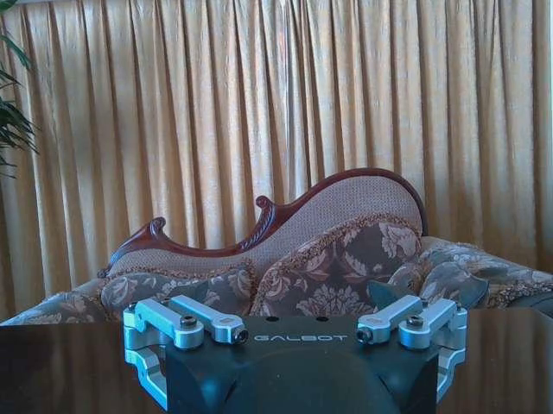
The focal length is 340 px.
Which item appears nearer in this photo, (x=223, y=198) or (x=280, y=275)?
(x=280, y=275)

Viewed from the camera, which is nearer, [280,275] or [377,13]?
[280,275]

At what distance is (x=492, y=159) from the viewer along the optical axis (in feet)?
7.162

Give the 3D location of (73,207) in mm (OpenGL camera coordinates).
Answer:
(-1382, 14, -2328)

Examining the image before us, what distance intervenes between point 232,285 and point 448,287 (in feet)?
2.930

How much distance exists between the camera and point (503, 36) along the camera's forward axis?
83.96 inches

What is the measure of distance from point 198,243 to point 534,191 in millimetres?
2212

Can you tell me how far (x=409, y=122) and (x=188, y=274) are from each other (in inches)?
65.71

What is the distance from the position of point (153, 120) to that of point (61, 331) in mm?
1954

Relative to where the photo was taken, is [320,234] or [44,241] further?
[44,241]

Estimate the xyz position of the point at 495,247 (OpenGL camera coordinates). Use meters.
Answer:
(1.464, -0.248, -2.208)

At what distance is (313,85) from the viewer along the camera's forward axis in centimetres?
221.0

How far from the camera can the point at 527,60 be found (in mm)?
2107

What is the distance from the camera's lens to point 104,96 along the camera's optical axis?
2269 mm

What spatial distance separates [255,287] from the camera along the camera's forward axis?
5.034ft

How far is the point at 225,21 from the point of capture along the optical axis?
2.192 meters

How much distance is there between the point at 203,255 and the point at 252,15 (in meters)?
1.573

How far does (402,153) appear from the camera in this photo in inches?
87.32

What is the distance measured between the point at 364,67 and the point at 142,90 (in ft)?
4.854

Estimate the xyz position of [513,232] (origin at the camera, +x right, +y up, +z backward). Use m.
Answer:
(1.575, -0.151, -2.195)

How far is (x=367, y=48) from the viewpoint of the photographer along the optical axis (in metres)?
2.186
